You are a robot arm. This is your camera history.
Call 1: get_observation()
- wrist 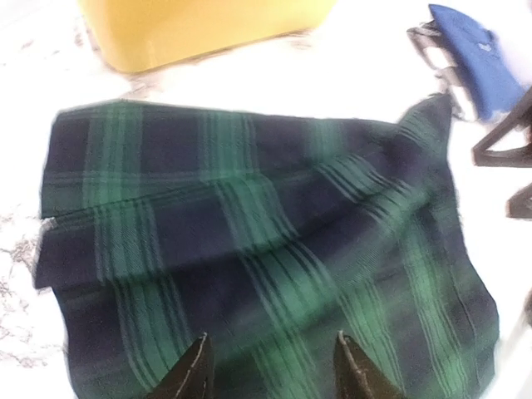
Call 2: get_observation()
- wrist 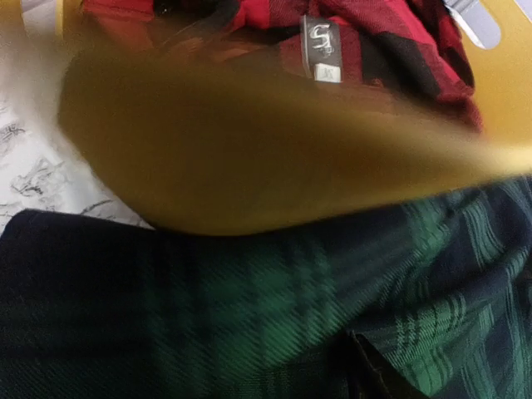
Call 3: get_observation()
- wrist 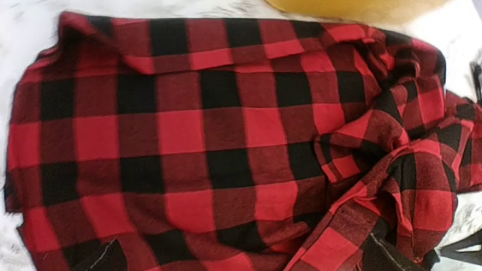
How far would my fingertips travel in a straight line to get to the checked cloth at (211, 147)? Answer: 17.7 centimetres.
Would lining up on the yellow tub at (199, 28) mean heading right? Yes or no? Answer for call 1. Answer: No.
